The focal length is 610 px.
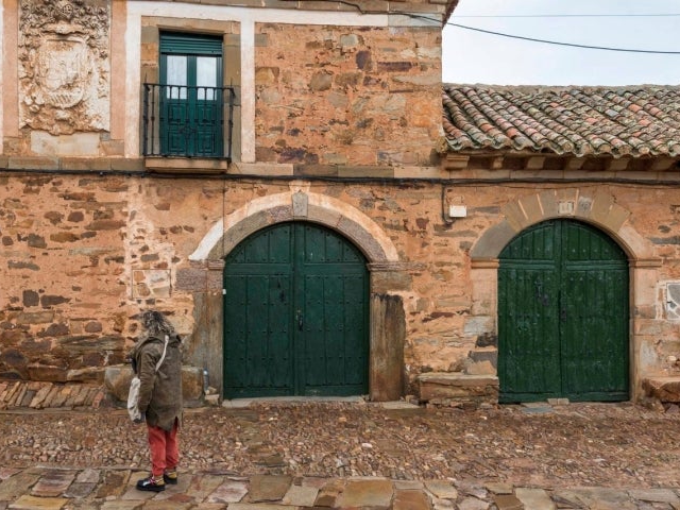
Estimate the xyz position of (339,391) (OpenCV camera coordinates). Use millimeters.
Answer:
(-6, 1646, 7328)

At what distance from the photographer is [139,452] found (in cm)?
530

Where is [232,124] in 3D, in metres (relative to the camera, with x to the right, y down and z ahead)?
(-1.24, -1.50, 6.99)

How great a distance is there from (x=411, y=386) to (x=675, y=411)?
3.06 m

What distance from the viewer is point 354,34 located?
7.21m

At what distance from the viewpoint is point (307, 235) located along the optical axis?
722cm

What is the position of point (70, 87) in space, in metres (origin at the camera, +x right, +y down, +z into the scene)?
(-3.02, -1.88, 6.80)

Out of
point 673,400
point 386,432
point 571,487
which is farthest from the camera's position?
point 673,400

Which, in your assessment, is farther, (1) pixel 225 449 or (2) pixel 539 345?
(2) pixel 539 345

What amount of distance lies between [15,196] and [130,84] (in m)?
1.79

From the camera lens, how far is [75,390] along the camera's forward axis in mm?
6758

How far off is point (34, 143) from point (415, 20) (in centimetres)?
463

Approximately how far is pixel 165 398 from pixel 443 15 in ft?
18.1

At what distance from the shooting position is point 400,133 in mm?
7203

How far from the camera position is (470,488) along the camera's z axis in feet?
15.4

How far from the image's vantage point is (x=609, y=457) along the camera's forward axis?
5.44m

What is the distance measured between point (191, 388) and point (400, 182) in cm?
333

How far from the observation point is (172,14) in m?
6.97

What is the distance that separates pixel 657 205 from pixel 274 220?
4.56m

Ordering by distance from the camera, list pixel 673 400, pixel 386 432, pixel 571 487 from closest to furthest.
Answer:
1. pixel 571 487
2. pixel 386 432
3. pixel 673 400

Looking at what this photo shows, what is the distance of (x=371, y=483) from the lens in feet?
15.5
